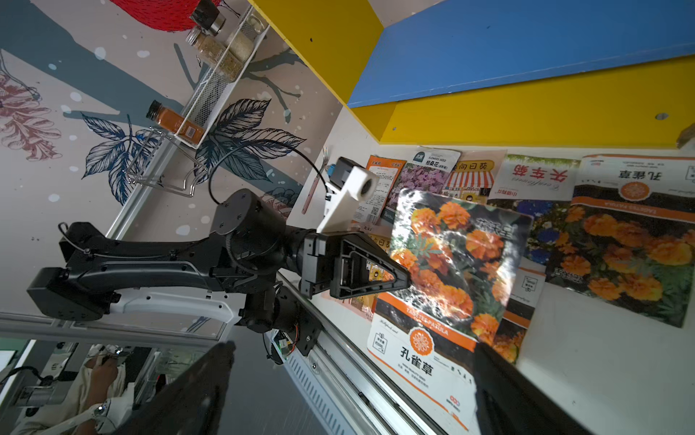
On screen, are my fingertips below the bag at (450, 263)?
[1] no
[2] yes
2
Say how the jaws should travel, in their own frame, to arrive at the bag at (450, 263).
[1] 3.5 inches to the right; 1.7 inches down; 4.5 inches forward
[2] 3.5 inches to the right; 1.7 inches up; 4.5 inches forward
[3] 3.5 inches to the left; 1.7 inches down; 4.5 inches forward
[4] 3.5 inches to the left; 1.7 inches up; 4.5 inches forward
1
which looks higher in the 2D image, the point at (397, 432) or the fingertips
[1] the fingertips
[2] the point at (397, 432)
1
